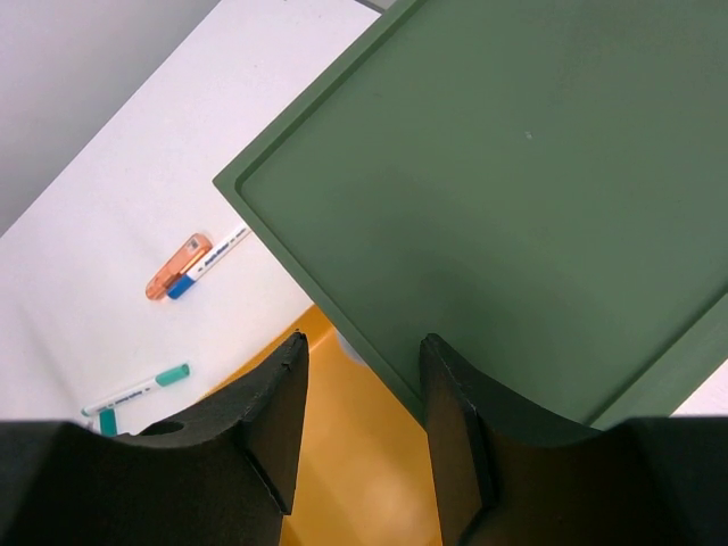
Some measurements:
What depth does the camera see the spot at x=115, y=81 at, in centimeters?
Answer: 63.6 cm
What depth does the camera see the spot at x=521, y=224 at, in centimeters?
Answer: 15.4 cm
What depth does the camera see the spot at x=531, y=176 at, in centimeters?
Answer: 15.8 cm
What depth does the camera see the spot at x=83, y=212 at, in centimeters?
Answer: 54.0 cm
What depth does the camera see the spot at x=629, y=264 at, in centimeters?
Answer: 14.0 cm
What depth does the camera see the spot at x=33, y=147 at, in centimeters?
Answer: 61.9 cm
